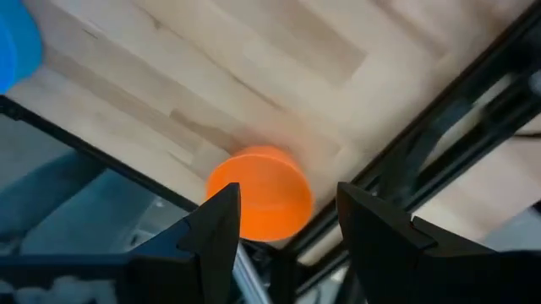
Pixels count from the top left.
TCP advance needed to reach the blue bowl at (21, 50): 18.0 cm
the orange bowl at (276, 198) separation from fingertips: 22.7 cm
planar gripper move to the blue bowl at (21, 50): 24.7 cm left, then 5.4 cm up
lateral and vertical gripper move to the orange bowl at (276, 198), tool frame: 0.2 cm left, then 11.5 cm down
